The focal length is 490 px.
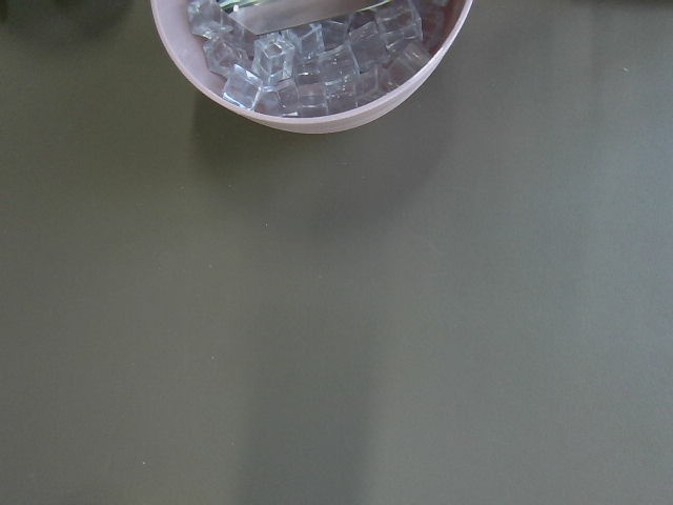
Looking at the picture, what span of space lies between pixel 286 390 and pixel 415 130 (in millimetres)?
216

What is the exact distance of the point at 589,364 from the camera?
0.333m

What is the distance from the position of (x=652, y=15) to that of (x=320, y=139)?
0.258 m

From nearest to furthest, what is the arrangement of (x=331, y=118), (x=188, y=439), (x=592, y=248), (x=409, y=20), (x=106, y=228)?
(x=331, y=118) → (x=409, y=20) → (x=592, y=248) → (x=188, y=439) → (x=106, y=228)

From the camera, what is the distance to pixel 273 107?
324 millimetres

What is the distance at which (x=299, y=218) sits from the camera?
37.0cm

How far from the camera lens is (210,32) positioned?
1.078 feet

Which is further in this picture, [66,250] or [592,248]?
[66,250]

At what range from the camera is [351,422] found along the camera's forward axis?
349mm

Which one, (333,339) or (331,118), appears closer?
(331,118)

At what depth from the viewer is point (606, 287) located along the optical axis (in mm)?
336

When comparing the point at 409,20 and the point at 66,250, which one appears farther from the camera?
the point at 66,250

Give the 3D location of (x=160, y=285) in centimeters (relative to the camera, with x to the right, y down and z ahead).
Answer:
(-13.8, 2.7, 37.8)

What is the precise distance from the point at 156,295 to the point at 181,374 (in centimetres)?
6.4

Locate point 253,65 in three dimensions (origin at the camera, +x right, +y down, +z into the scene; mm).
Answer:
(-56, -123, 324)

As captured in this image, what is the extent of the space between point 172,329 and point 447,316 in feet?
0.679

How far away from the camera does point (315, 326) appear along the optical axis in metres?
0.360

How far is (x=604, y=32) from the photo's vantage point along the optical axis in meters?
0.355

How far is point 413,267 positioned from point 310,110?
132mm

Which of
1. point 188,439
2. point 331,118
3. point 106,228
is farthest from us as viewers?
point 106,228

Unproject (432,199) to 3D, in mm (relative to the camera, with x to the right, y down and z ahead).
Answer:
(70, -38, 358)

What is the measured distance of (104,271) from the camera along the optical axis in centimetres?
38.5

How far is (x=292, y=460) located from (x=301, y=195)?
19.5 centimetres
